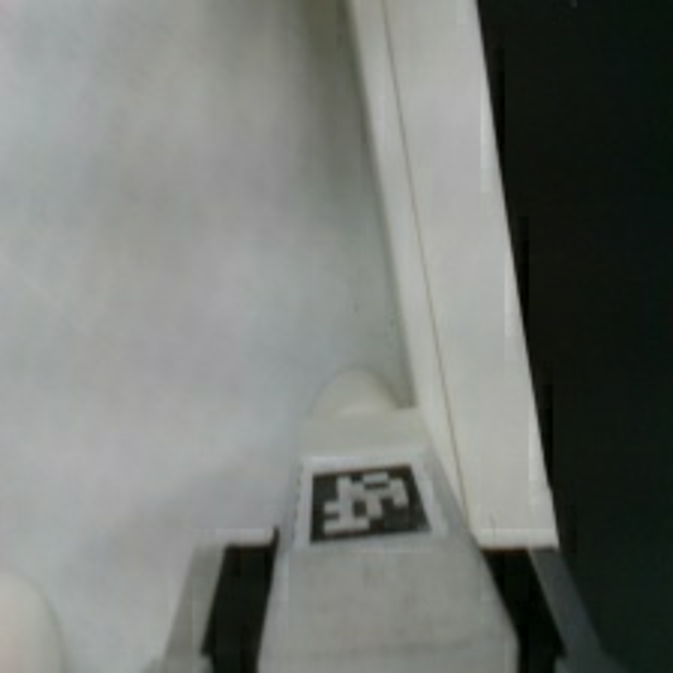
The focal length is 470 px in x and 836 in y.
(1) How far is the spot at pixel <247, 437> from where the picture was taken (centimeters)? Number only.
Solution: 14.9
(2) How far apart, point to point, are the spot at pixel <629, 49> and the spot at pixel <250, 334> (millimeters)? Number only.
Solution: 121
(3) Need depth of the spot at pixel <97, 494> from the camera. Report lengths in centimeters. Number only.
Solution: 15.1
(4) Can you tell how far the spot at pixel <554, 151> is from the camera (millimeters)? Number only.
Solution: 140
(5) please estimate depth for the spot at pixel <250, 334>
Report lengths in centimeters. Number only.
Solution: 14.6
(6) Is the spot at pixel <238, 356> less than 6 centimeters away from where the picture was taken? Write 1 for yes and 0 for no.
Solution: 0
